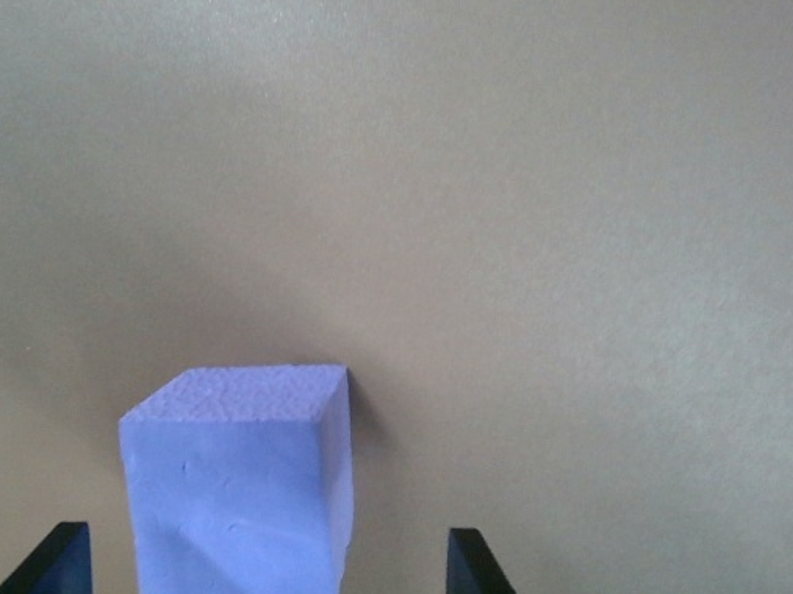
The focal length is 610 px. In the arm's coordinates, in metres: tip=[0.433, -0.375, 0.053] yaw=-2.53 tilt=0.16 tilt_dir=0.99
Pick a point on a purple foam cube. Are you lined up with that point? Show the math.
Purple foam cube: pixel (243, 494)
Where the gripper would land: (270, 557)
Gap right in the picture ≈ -0.006 m
Gap up in the picture ≈ 0.019 m
Picture right, in the arm's axes = (cos(yaw), sin(yaw)) = (cos(-2.53), sin(-2.53)) = (-0.819, -0.574)
Picture up, in the arm's axes = (-sin(yaw), cos(yaw)) = (0.574, -0.819)
Move = gap right · picture right + gap up · picture up = -0.006 · (-0.819, -0.574) + 0.019 · (0.574, -0.819) = (0.016, -0.012) m
Goal = tip + move = (0.433, -0.375) + (0.016, -0.012) = (0.449, -0.387) m
Distance to move = √(0.016² + (-0.012)²) = 0.02000 m
Lined up (within 0.02 m)? 0.02000 ≥ 0.02, so no
